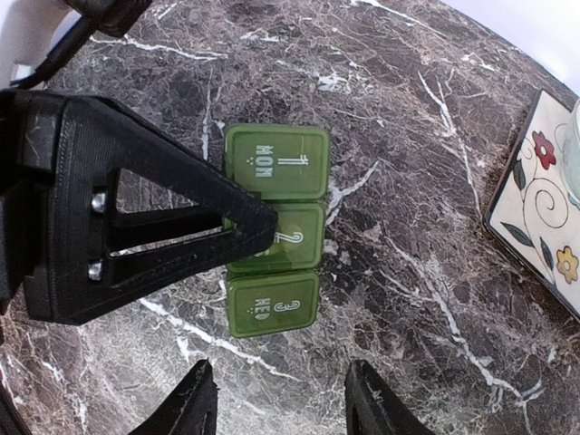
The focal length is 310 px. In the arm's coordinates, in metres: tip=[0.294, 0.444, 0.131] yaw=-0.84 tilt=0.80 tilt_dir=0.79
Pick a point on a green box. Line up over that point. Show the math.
Green box: at (270, 304)
Spot straight below the gripper: (294, 350)
Gap right in the picture ≈ -0.006 m
Gap up in the picture ≈ 0.026 m
Picture right, in the arm's axes = (cos(yaw), sin(yaw)) = (cos(-0.84), sin(-0.84)) = (0.667, -0.745)
Picture up, in the arm's axes = (-sin(yaw), cos(yaw)) = (0.745, 0.667)
Move = gap right · picture right + gap up · picture up = -0.006 · (0.667, -0.745) + 0.026 · (0.745, 0.667) = (0.015, 0.022) m
Target = tip + move = (0.294, 0.444) + (0.015, 0.022) = (0.309, 0.466) m
Distance to move = √(0.015² + 0.022²) = 0.027 m
Already lined up (within 0.02 m)? 0.027 ≥ 0.02, so no
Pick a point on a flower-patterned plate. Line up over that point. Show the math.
Flower-patterned plate: at (532, 215)
Spot straight below the gripper: (294, 350)
Gap right in the picture ≈ 0.209 m
Gap up in the picture ≈ 0.088 m
Picture right, in the arm's axes = (cos(yaw), sin(yaw)) = (cos(-0.84), sin(-0.84)) = (0.667, -0.745)
Picture up, in the arm's axes = (-sin(yaw), cos(yaw)) = (0.745, 0.667)
Move = gap right · picture right + gap up · picture up = 0.209 · (0.667, -0.745) + 0.088 · (0.745, 0.667) = (0.205, -0.097) m
Target = tip + move = (0.294, 0.444) + (0.205, -0.097) = (0.499, 0.347) m
Distance to move = √(0.205² + (-0.097)²) = 0.227 m
Already lined up (within 0.02 m)? 0.227 ≥ 0.02, so no
